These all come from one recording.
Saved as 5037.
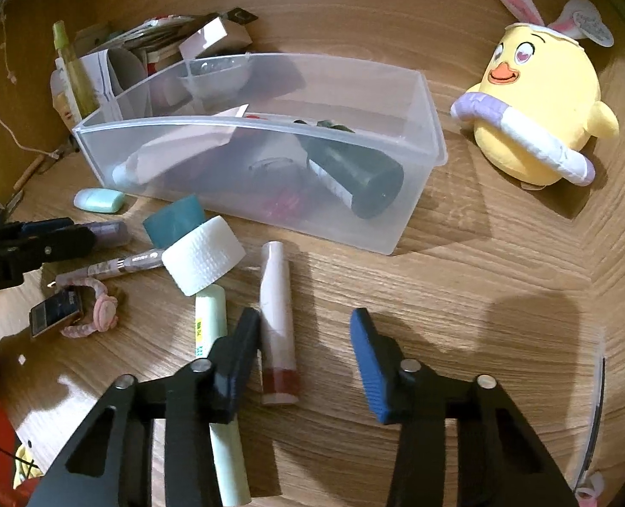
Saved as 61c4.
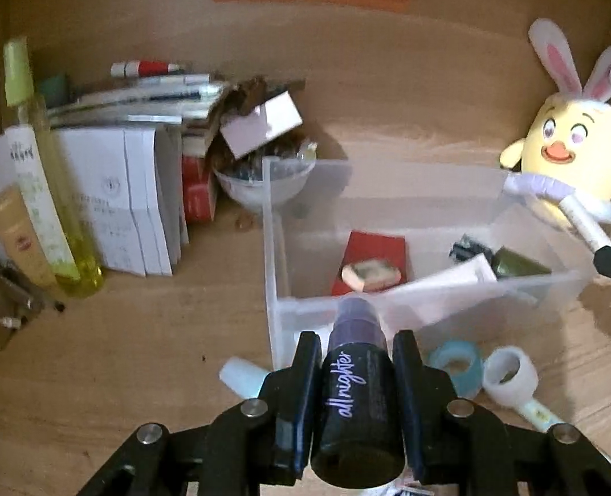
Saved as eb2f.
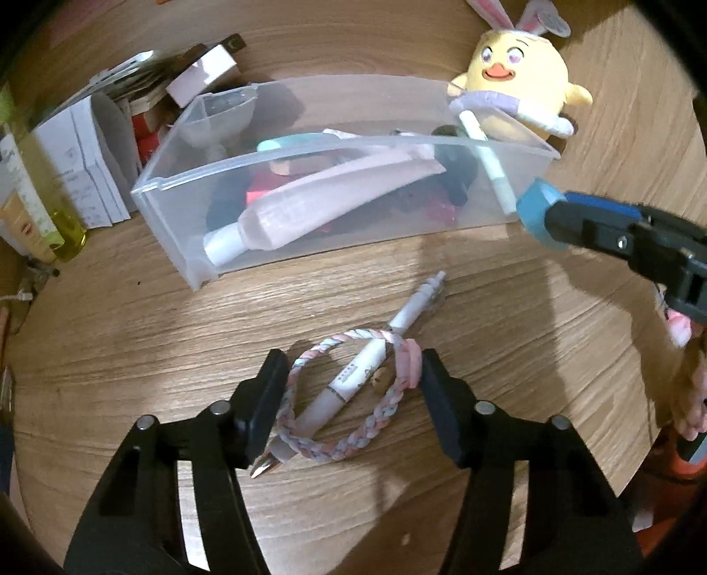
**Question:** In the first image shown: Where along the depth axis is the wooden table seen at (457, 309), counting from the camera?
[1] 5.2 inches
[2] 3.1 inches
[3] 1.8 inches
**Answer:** [1]

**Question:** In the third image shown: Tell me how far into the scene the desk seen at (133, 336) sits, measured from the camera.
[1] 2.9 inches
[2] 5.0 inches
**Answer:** [2]

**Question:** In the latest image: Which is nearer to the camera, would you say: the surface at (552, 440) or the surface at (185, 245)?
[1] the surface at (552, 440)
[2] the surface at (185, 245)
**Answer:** [1]

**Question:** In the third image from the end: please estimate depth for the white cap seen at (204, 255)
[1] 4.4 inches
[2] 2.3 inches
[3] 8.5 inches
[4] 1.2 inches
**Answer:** [1]

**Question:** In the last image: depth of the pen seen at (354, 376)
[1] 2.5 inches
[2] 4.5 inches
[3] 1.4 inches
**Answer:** [2]

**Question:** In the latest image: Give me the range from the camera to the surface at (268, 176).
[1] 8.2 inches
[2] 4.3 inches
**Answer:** [2]

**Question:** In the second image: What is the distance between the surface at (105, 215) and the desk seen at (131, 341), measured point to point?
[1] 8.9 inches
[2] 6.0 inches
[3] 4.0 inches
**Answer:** [3]

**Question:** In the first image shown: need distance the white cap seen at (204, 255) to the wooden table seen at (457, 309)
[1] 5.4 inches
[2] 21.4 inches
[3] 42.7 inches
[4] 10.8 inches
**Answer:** [1]

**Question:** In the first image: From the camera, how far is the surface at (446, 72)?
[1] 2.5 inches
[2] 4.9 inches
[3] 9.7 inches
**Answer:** [3]

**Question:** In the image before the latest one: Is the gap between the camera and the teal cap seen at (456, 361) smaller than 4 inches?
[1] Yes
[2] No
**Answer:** [2]

